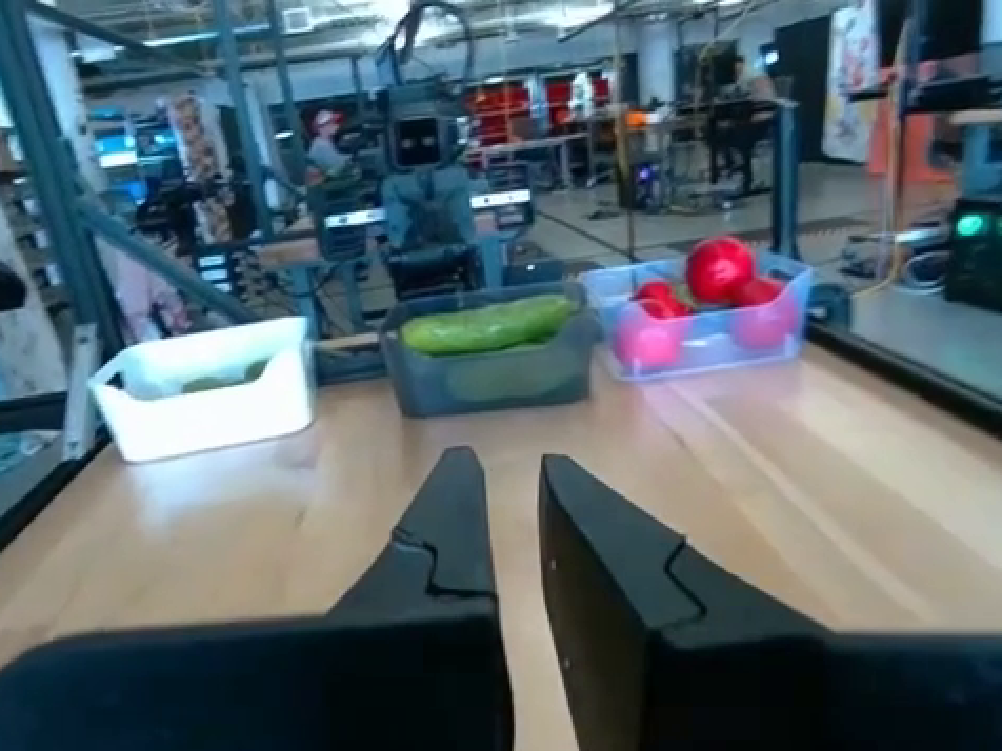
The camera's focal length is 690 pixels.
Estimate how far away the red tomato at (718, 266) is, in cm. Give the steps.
Physical size ≈ 6.9 cm
Opposite edges: (690, 292), (743, 244)
Size in pixels = sqrt((743 - 690)^2 + (292 - 244)^2) = 72 px
Distance from the camera = focal length * physical size / size in pixels = 690 * 6.9 / 72 = 66.1 cm
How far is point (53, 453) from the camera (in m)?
0.657
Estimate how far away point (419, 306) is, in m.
0.688
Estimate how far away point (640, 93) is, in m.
4.186
